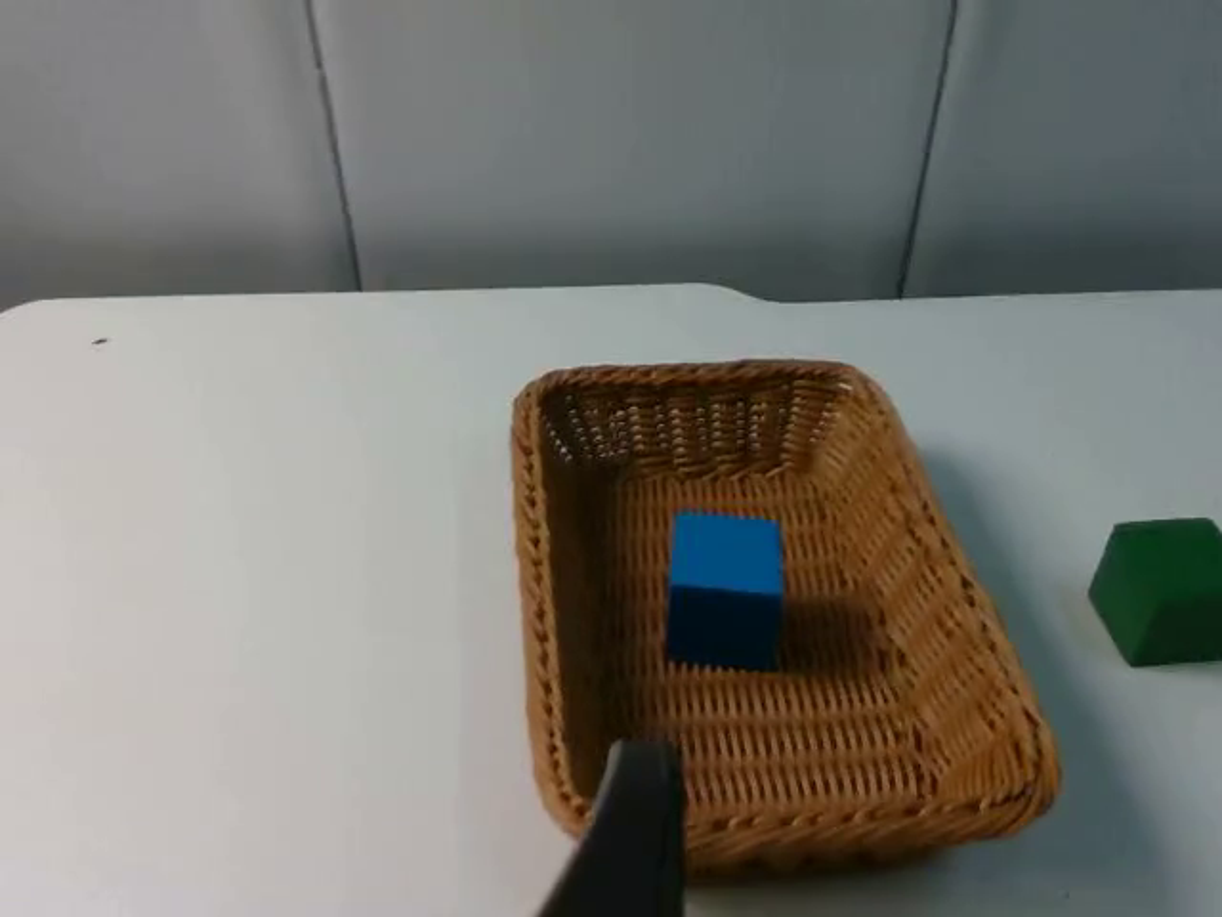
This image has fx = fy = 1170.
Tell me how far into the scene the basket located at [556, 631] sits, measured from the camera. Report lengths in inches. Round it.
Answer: Roughly 19in from the viewpoint.
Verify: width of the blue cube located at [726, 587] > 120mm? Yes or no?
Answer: No
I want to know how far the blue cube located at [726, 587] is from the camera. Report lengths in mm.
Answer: Maybe 509mm.
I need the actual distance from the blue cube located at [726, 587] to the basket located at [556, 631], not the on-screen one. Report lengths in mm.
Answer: Somewhere around 77mm.
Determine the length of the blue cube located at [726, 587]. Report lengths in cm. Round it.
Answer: Around 7cm long.
